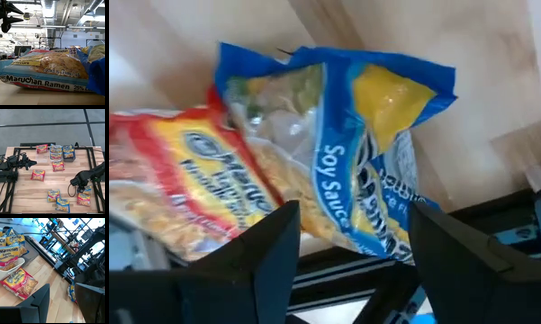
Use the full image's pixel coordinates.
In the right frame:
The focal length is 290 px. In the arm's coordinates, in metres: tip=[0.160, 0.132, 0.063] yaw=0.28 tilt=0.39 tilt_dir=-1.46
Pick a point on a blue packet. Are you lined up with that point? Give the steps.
Blue packet: pixel (343, 145)
Where the gripper would land: (357, 181)
Error right in the picture ≈ -0.006 m
Error up in the picture ≈ 0.015 m
Picture right, in the arm's axes = (cos(yaw), sin(yaw)) = (cos(0.28), sin(0.28)) = (0.961, 0.276)
Picture up, in the arm's axes = (-sin(yaw), cos(yaw)) = (-0.276, 0.961)
Move = error right × picture right + error up × picture up = -0.006 × (0.961, 0.276) + 0.015 × (-0.276, 0.961) = (-0.010, 0.013) m
Target = tip + move = (0.160, 0.132) + (-0.010, 0.013) = (0.150, 0.145) m
Distance to move = √((-0.010)² + 0.013²) = 0.016 m
Lined up (within 0.02 m)? 0.016 < 0.02, so yes
